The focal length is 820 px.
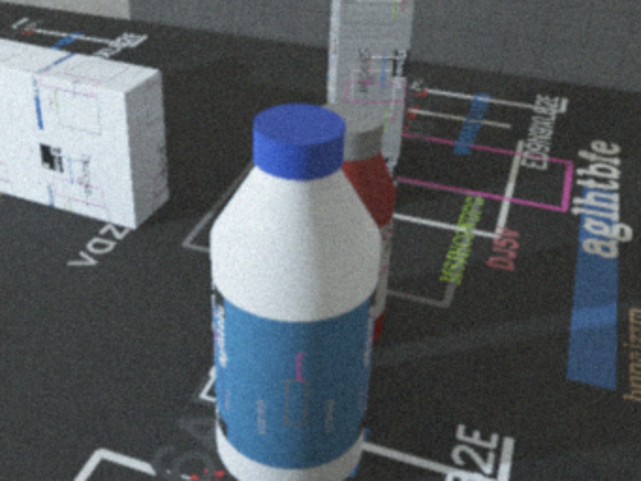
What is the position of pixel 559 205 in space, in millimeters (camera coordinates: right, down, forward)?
(145, -21, 505)

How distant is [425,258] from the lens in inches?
17.81

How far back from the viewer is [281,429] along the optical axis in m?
0.298

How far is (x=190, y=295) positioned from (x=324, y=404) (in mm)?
141

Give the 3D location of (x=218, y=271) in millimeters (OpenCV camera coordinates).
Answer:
(-34, 11, 278)

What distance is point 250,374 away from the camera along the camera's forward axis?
0.946 feet

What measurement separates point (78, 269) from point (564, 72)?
0.687 meters

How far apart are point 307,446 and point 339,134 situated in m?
0.118

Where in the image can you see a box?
[32, 121]

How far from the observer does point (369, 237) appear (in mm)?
277

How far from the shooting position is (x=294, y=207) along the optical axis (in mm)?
261

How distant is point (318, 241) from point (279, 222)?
0.014 m

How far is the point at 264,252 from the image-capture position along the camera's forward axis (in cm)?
26.4

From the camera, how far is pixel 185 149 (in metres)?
0.547

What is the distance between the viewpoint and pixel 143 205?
1.526 feet
